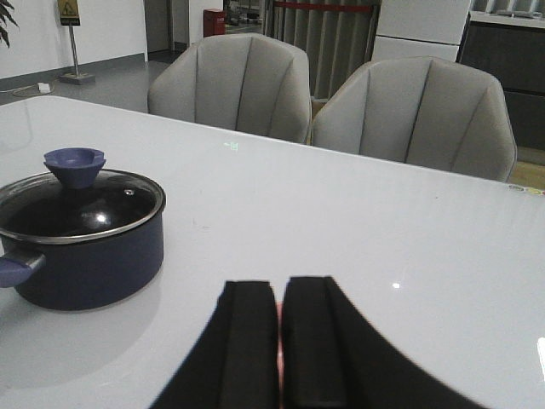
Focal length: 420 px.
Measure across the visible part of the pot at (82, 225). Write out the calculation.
Physical size ~ 16.6 cm
Edge pixels: (83, 148), (83, 308)
Size in the image = 308 - 148 = 160 px
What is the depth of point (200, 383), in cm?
7.1
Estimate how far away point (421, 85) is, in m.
1.03
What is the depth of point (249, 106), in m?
1.17
